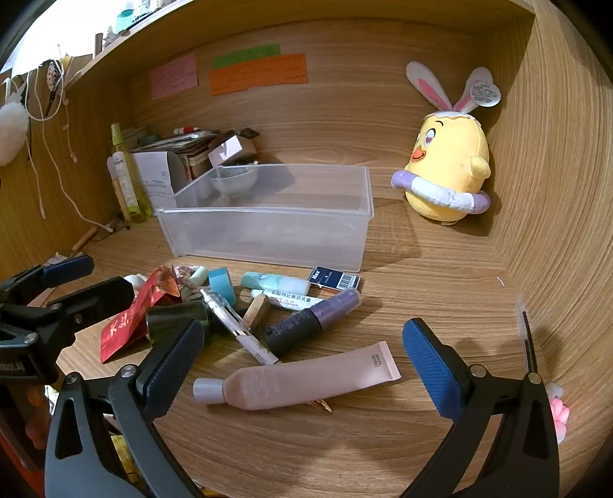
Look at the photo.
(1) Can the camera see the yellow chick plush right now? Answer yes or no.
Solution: yes
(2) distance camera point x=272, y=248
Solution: 10.4 inches
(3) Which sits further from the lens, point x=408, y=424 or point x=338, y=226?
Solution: point x=338, y=226
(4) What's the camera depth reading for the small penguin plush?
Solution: no small penguin plush in this image
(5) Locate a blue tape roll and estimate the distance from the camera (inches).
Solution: x=222, y=285, 8.2 inches
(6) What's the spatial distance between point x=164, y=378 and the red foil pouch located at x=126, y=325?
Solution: 7.1 inches
